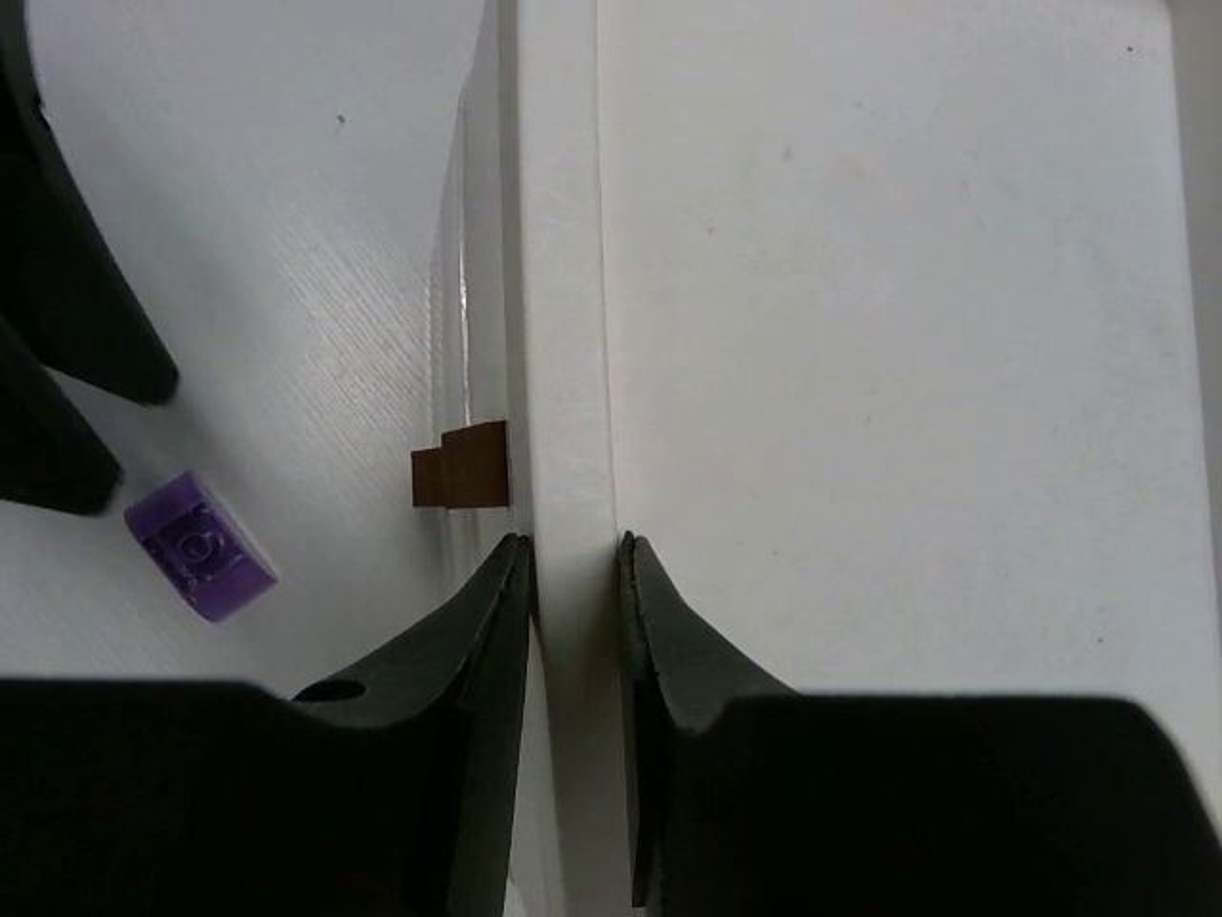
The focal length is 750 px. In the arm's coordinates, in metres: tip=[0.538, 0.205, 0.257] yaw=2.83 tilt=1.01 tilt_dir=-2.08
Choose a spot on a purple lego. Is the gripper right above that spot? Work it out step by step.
Purple lego: pixel (201, 553)
Spot straight below the gripper: (579, 553)
Error right in the picture ≈ -0.113 m
Error up in the picture ≈ -0.005 m
Picture right, in the arm's axes = (cos(yaw), sin(yaw)) = (cos(2.83), sin(2.83)) = (-0.952, 0.307)
Picture up, in the arm's axes = (-sin(yaw), cos(yaw)) = (-0.307, -0.952)
Move = error right · picture right + error up · picture up = -0.113 · (-0.952, 0.307) + (-0.005) · (-0.307, -0.952) = (0.109, -0.030) m
New position = tip + move = (0.538, 0.205) + (0.109, -0.030) = (0.647, 0.175) m
Length of the move = √(0.109² + (-0.030)²) = 0.113 m
Lined up (within 0.02 m)? 0.113 ≥ 0.02, so no
